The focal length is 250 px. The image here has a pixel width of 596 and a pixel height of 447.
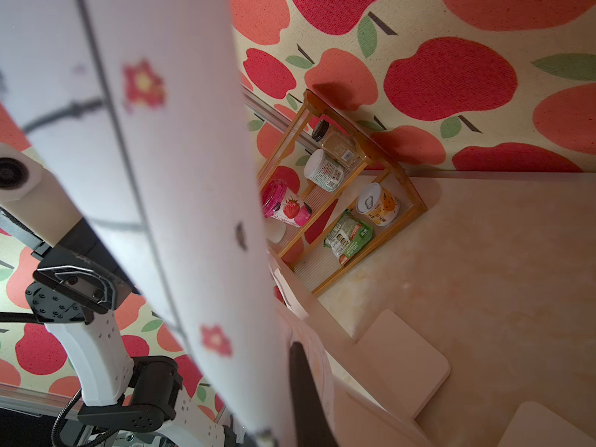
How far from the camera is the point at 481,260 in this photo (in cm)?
40.4

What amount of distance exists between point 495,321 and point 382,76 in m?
0.379

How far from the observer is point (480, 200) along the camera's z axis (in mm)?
446

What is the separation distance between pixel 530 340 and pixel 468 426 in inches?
5.00

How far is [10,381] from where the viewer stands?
0.698 metres

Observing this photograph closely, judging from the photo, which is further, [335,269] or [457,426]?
[335,269]

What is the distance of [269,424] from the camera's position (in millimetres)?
64

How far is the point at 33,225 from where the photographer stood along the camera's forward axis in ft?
0.755

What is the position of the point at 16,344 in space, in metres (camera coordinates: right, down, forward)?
(-0.801, 0.321, 0.683)

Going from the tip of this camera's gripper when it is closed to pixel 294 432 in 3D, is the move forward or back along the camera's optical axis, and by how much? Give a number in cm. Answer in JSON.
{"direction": "back", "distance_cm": 3.6}

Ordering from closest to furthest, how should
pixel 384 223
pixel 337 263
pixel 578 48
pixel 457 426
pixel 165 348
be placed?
pixel 578 48, pixel 457 426, pixel 384 223, pixel 337 263, pixel 165 348

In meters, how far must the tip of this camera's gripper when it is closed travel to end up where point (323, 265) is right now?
0.667

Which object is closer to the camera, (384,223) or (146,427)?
(146,427)

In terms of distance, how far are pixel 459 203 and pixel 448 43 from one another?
0.265 metres

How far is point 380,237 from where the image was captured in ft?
1.917

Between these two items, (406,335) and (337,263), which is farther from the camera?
(337,263)

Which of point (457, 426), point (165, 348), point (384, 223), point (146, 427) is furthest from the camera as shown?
point (165, 348)

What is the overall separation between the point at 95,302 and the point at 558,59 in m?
0.555

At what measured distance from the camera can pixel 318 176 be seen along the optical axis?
548mm

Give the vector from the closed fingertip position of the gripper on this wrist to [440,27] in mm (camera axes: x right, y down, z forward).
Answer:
(171, -264, 201)

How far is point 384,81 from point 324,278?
19.11 inches

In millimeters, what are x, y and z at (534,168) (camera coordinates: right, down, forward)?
(374, -82, 413)

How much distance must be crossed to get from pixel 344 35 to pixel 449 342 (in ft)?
1.521

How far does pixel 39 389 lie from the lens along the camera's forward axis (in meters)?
0.726

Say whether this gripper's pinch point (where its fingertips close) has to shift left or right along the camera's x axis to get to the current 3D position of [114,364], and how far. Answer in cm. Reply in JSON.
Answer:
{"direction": "left", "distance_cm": 26.7}

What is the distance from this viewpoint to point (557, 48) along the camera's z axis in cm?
25.8

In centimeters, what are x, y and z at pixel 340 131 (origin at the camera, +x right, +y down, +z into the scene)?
(9.0, -18.4, 53.2)
